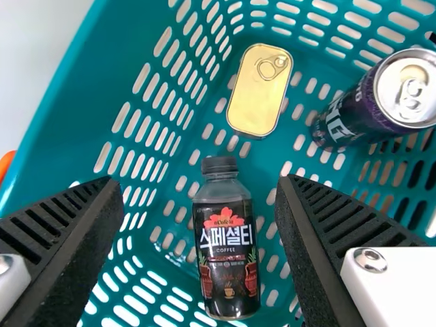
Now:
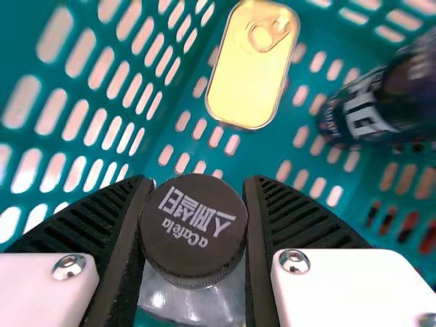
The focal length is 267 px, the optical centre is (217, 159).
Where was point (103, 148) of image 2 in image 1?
[155, 149]
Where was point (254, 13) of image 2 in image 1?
[261, 53]
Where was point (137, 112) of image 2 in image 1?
[177, 124]
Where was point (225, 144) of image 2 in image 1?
[240, 148]
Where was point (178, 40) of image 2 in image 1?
[206, 73]
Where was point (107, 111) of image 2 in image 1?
[160, 123]
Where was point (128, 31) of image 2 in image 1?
[177, 70]
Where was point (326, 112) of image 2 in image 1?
[316, 123]
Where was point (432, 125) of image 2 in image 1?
[372, 130]
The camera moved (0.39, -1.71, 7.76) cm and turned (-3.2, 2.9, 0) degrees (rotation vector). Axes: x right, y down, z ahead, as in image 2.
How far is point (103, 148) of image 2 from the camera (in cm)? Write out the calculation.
Match in image 1: (155, 149)
Lens distortion: small
With the camera's turn undone = (155, 149) rotated by (3.2, -2.9, 0) degrees = (140, 134)
Disparity in x = 140 − 103 = 37 px
Pixels from centre = 140 − 217 = -77 px
Depth = (focal length × move right − pixels from centre × move ahead) / disparity = (267 × 0.39 − (-77) × 7.76) / 37 = (104.13 − (-597.52)) / 37 = 701.65 / 37 = 19.0 cm
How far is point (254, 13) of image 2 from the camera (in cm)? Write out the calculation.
Match in image 1: (261, 53)
Lens distortion: small
With the camera's turn undone = (261, 53) rotated by (3.2, -2.9, 0) degrees = (248, 36)
Disparity in y = 36 − 13 = 23 px
Pixels from centre = 36 − 159 = -123 px
Depth = (focal length × move down − pixels from centre × move ahead) / disparity = (267 × (-1.71) − (-123) × 7.76) / 23 = (-456.57 − (-954.48)) / 23 = 497.91 / 23 = 21.6 cm
